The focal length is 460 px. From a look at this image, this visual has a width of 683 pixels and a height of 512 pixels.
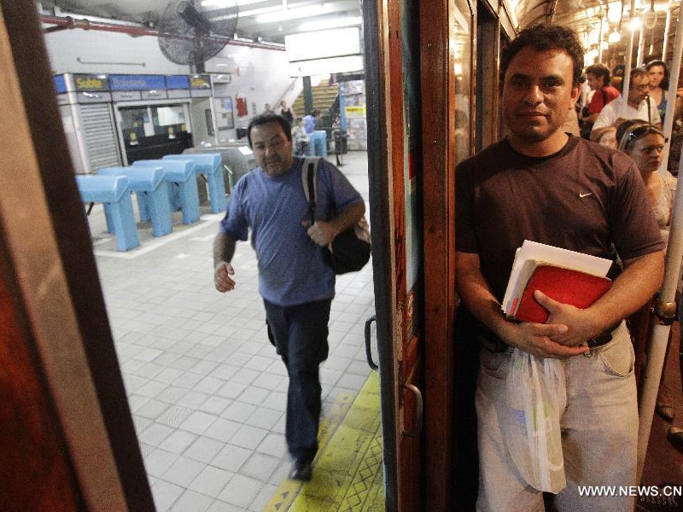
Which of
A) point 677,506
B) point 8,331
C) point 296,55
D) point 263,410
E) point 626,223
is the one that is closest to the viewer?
point 8,331

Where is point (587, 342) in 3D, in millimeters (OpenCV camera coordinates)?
(946, 334, 1797)

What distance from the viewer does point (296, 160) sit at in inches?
102

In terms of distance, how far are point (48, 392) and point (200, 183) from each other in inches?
408

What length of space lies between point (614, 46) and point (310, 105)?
435 inches

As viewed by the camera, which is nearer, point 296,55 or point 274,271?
point 274,271

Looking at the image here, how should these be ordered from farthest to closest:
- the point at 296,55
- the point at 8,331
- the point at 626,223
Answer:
the point at 296,55, the point at 626,223, the point at 8,331

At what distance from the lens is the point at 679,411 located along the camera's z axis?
3.31 metres

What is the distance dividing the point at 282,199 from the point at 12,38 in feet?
6.73

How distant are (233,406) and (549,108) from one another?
9.45 feet

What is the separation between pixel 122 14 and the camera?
40.2ft

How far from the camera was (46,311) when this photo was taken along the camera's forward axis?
0.50 meters

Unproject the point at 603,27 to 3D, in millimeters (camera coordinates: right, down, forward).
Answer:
(6617, -5787, 11841)

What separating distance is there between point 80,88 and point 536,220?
439 inches

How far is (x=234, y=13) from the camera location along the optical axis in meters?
6.03

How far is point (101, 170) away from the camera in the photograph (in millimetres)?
7968

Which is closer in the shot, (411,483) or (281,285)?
(411,483)

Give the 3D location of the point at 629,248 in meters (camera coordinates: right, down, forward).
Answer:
(1.09, -0.03, 1.77)

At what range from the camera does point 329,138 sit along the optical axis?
19.0m

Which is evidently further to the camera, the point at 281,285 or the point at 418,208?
the point at 281,285

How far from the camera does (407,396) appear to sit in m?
1.93

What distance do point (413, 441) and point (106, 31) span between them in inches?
493

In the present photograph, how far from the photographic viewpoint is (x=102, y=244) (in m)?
7.76
